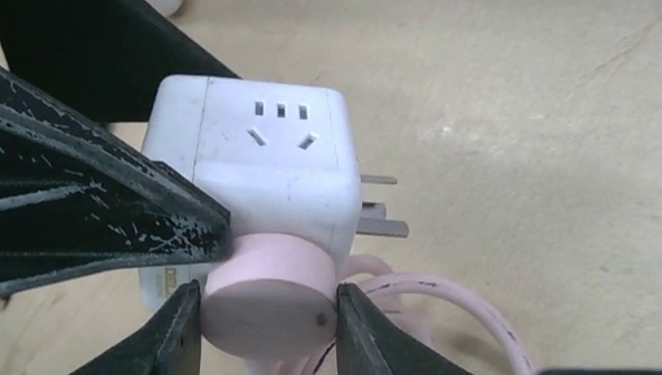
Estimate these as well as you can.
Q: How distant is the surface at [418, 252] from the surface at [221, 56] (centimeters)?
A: 18.8 cm
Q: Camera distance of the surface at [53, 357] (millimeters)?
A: 341 mm
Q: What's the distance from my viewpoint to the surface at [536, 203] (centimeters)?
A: 23.7 cm
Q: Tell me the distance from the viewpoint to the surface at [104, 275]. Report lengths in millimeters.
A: 343 mm
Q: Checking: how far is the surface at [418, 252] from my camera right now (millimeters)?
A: 253 mm
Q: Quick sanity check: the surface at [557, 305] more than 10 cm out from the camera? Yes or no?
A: Yes
